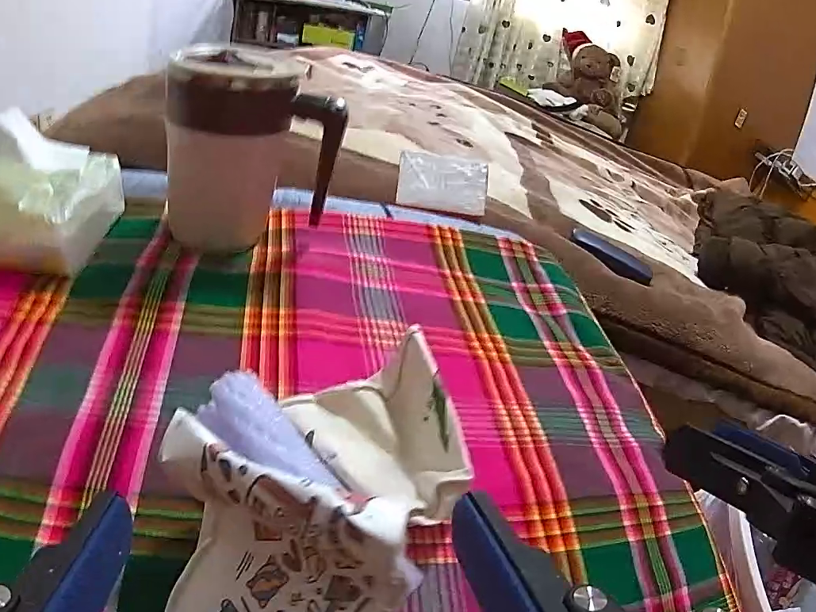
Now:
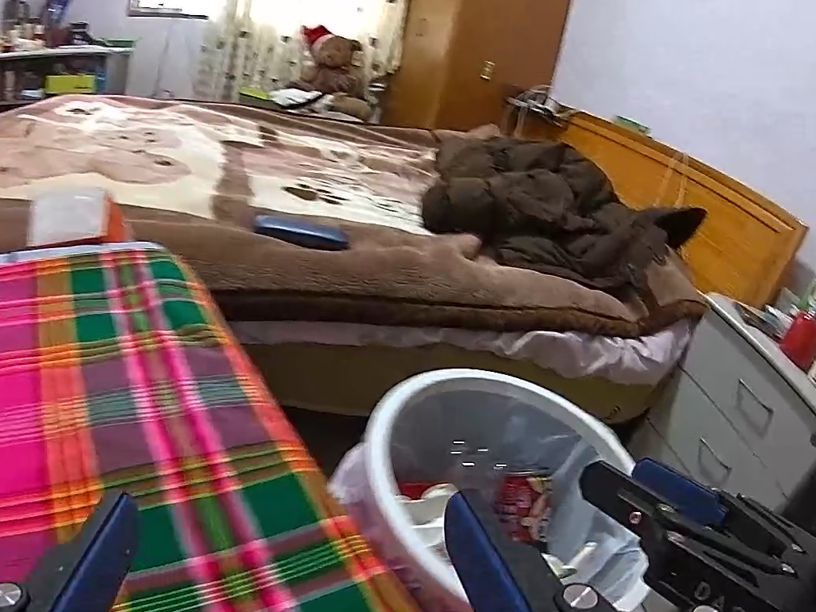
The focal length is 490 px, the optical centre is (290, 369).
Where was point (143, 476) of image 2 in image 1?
[607, 508]
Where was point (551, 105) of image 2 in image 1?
[796, 172]
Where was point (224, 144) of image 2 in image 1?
[508, 136]
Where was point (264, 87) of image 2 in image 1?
[520, 82]
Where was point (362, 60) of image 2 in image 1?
[618, 76]
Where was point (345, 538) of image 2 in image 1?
[729, 594]
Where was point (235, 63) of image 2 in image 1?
[495, 51]
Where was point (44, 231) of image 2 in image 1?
[418, 192]
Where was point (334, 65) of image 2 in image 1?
[592, 75]
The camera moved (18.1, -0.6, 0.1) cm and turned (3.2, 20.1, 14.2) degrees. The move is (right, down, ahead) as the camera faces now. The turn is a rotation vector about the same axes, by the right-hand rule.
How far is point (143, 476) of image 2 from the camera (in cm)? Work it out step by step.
In image 1: (607, 508)
Lens distortion: too large to triangulate
Depth ≈ 25.7 cm
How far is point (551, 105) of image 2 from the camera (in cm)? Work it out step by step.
In image 1: (796, 172)
Lens distortion: too large to triangulate
Depth ≈ 154.1 cm
